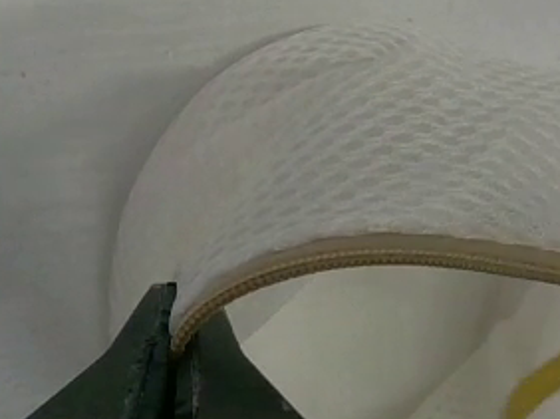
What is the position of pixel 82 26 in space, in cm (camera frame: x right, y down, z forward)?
(-4.7, -4.4, 18.1)

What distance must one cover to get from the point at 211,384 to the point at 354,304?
155mm

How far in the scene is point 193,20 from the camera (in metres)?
0.196

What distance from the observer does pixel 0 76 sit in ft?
0.572

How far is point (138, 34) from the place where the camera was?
18.9cm

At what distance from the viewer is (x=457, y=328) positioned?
0.883 ft

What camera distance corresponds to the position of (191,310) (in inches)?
4.85

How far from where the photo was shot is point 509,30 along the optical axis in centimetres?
25.4

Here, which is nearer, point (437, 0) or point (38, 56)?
point (38, 56)

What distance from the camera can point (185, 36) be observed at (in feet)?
0.641

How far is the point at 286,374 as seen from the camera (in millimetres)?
242

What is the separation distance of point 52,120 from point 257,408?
117mm

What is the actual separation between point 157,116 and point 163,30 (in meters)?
0.022

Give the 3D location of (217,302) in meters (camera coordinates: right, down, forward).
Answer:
(-0.010, 0.015, 0.125)

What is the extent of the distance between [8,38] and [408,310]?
0.152 meters

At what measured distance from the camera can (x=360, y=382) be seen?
25.8 cm

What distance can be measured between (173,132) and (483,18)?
0.111m

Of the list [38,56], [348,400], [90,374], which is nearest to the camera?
[90,374]

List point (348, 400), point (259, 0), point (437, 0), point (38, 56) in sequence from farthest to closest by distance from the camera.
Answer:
point (348, 400), point (437, 0), point (259, 0), point (38, 56)

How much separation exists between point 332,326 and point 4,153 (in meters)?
0.116

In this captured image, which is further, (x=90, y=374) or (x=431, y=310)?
(x=431, y=310)

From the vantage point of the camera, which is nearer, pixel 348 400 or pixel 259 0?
pixel 259 0

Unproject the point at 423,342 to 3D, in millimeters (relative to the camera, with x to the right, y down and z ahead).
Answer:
(48, 44, 266)
